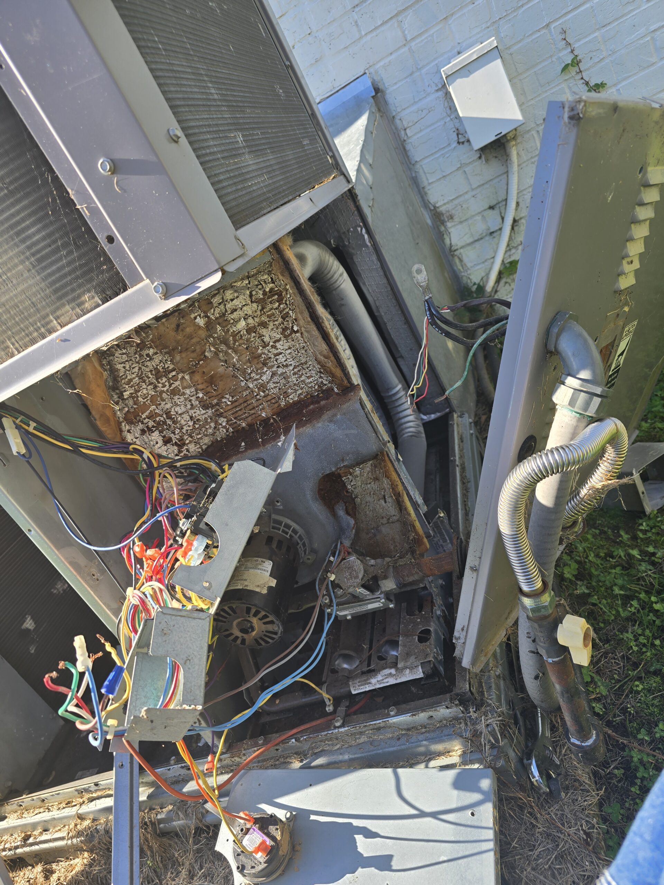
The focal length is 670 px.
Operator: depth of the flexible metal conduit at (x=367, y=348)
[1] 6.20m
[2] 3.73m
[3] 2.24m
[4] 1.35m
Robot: [4] 1.35m
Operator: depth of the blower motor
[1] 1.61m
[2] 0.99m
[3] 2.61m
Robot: [2] 0.99m
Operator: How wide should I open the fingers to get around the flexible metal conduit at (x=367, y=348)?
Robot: 0.06m
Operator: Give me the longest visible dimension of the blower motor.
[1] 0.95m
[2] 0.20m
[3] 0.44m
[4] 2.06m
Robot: [2] 0.20m
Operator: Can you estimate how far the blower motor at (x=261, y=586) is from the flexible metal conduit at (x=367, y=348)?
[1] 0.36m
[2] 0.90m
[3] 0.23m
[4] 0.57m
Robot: [4] 0.57m
